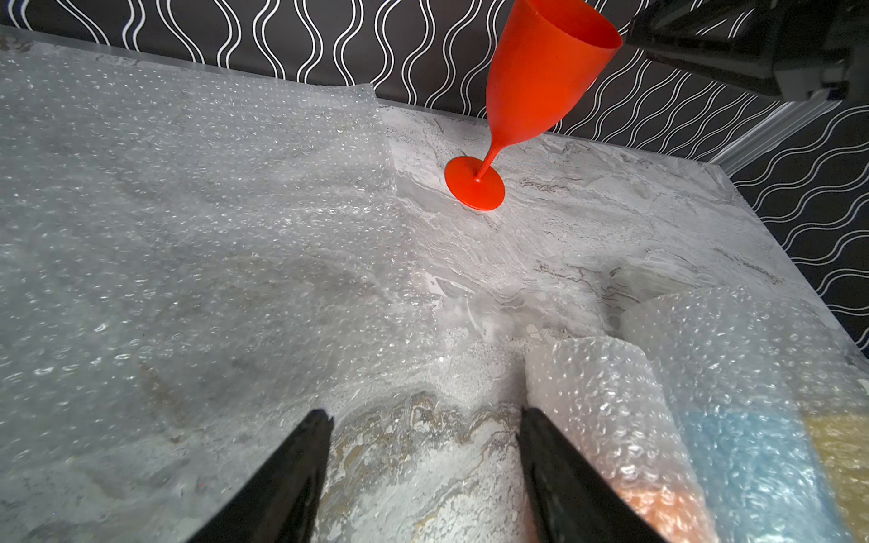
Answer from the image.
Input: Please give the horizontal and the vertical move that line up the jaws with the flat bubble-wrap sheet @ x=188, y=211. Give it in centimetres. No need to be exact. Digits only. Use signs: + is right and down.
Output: -19, -1
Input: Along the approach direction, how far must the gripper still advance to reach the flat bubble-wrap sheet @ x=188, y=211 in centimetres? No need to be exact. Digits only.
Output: 16
